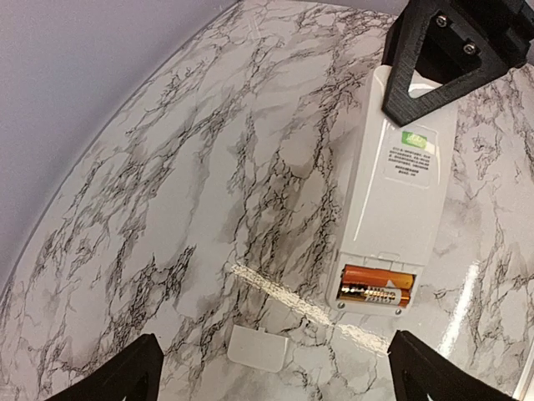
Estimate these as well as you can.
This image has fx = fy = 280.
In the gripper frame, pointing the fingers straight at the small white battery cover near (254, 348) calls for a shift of 2 centimetres left and 14 centimetres down.
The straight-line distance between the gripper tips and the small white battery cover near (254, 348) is 17 centimetres.
